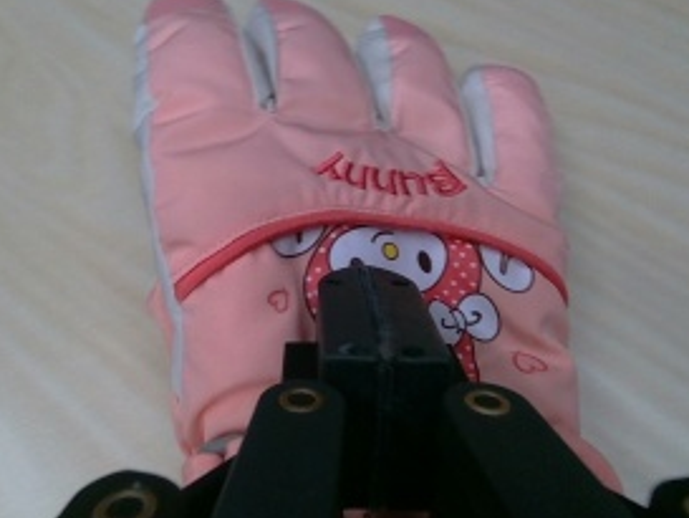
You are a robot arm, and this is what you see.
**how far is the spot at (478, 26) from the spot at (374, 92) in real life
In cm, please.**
Around 6.2 cm

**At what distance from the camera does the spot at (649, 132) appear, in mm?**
Around 176 mm

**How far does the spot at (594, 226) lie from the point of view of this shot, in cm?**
Around 16.2 cm

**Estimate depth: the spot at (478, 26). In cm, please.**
Around 19.6 cm

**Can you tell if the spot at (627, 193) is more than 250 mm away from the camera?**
No

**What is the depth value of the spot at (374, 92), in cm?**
Around 15.9 cm

